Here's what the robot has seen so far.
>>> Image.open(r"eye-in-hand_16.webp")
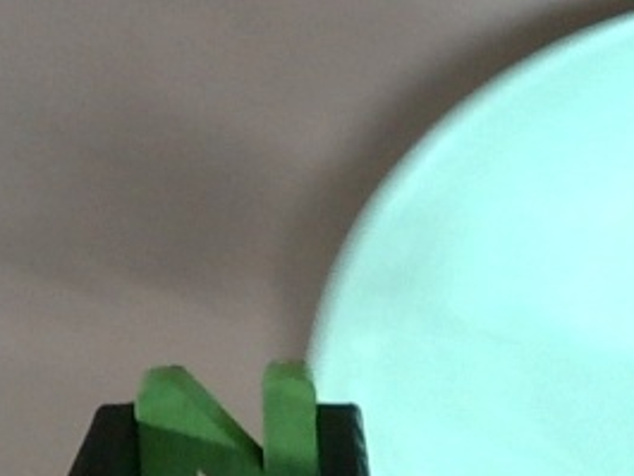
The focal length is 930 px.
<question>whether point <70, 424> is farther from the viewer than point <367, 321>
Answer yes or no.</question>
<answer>Yes.</answer>
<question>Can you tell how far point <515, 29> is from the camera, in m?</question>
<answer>0.212</answer>
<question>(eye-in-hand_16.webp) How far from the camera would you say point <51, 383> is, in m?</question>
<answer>0.258</answer>
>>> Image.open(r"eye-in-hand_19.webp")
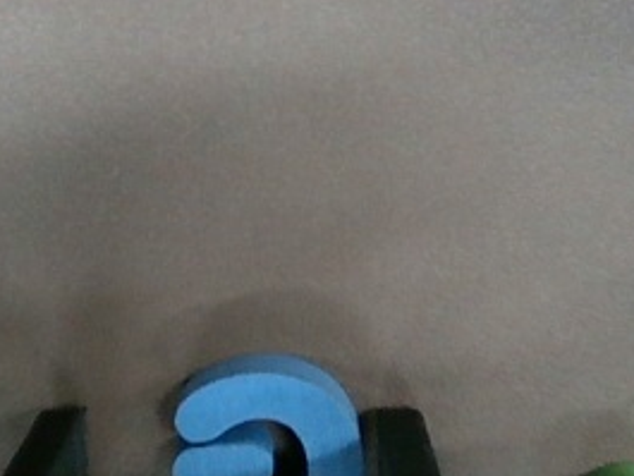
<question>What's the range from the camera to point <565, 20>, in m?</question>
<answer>0.143</answer>
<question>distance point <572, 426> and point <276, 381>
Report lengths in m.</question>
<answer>0.051</answer>
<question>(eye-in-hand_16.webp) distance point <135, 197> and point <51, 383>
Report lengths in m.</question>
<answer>0.061</answer>
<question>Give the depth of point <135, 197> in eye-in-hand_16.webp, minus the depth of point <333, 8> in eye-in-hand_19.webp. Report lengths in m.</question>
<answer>0.092</answer>
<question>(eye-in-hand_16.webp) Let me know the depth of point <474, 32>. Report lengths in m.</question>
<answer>0.213</answer>
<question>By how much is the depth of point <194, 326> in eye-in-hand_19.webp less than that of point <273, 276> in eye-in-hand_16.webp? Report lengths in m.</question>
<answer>0.082</answer>
